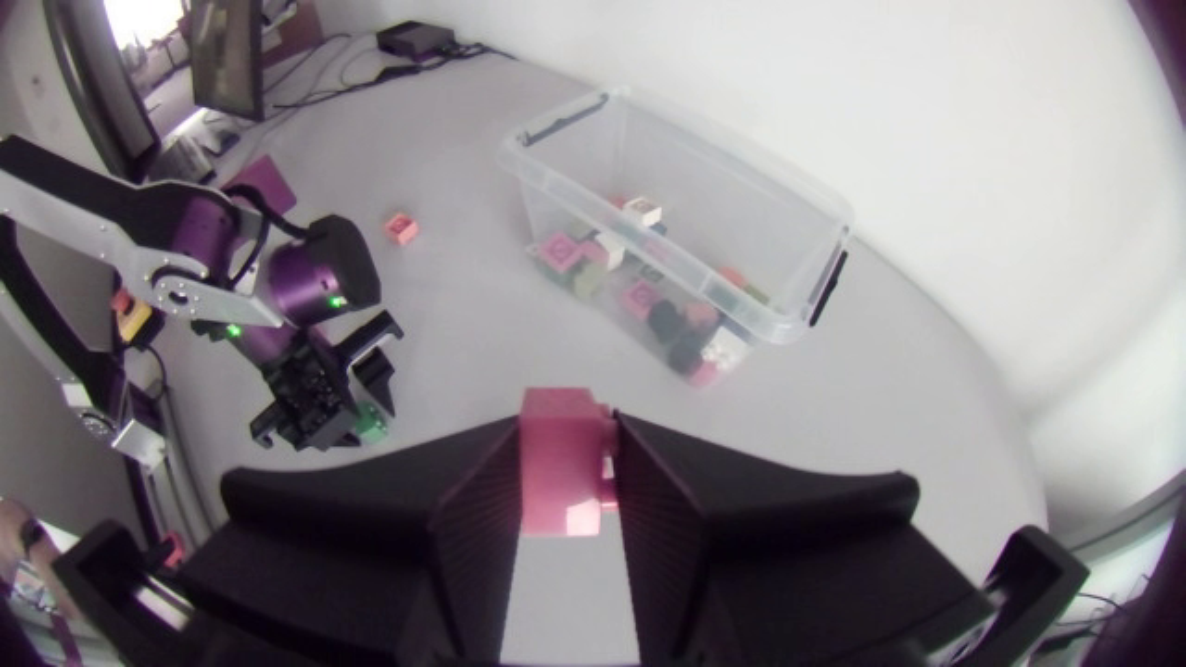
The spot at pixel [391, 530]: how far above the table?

13.1 in.

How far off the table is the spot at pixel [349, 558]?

13.0 in.

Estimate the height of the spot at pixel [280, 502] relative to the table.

13.2 in.

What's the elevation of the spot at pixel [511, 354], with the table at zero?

0.0 in.

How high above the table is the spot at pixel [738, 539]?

13.1 in.

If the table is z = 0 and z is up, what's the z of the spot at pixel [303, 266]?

8.4 in.

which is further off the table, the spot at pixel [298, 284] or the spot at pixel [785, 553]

The spot at pixel [785, 553].

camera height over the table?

14.9 in.

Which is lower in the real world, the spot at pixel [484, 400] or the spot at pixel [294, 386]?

The spot at pixel [484, 400].

